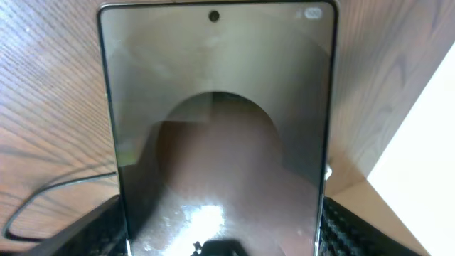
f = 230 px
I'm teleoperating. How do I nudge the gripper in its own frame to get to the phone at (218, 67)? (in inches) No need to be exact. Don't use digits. Zero inches left / two inches up / zero inches forward
